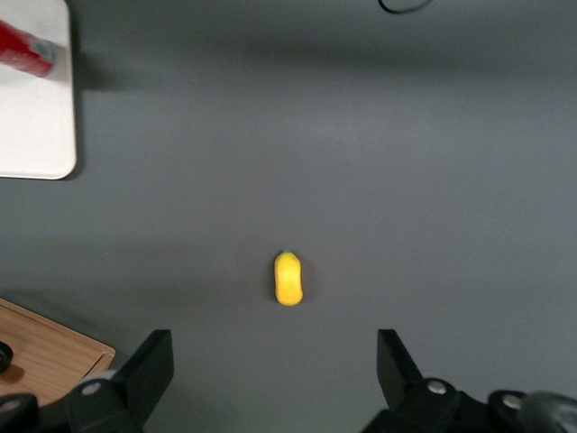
Prompt: Give the true size of the yellow lemon along its longest axis. Use meters.
Response: 0.086

Prompt: For a 0.02m opening, is the yellow lemon narrow enough?
Response: No

Prompt: How much distance separates the camera from the tray (meters)?
Response: 0.507

